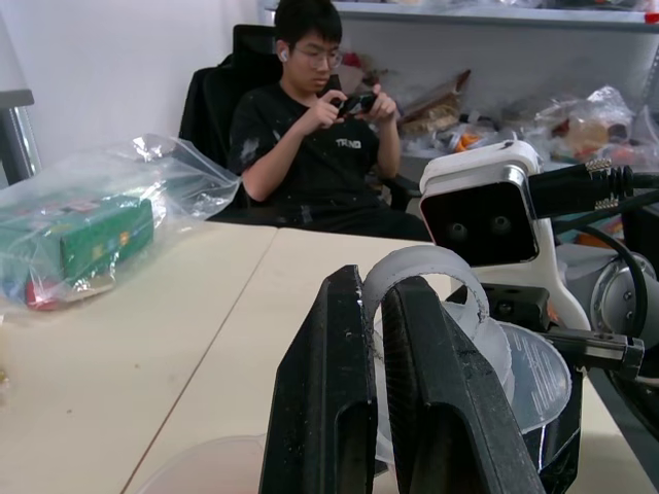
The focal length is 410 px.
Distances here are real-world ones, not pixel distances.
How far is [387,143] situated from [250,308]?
2.508 ft

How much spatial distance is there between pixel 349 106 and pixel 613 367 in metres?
1.010

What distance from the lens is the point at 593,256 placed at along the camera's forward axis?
0.239m

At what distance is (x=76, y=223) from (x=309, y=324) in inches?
18.96

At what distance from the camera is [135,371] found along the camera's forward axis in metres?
0.378

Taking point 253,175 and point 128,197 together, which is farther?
point 253,175

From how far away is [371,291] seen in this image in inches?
3.38

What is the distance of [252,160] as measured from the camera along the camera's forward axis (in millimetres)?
1051

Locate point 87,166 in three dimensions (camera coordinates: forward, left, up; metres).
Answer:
(0.574, 0.348, 0.119)

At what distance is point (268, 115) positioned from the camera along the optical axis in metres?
1.048

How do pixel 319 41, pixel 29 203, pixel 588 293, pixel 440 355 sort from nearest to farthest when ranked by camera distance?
pixel 440 355
pixel 588 293
pixel 29 203
pixel 319 41

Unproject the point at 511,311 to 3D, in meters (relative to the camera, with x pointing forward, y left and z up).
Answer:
(0.167, -0.075, -0.026)

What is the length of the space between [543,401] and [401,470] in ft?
0.215

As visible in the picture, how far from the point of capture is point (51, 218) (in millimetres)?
451

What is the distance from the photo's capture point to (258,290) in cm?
51.5

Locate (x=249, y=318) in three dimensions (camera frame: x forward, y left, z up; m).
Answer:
(0.462, 0.092, -0.079)

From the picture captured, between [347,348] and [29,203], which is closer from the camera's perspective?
[347,348]

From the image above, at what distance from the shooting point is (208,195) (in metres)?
0.659

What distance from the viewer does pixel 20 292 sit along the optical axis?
0.436 metres

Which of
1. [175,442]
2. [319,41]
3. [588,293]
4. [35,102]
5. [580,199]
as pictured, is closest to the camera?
[580,199]

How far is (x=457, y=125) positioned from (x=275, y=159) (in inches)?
33.30

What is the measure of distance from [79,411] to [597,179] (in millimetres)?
392

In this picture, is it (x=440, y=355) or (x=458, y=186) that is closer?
(x=440, y=355)
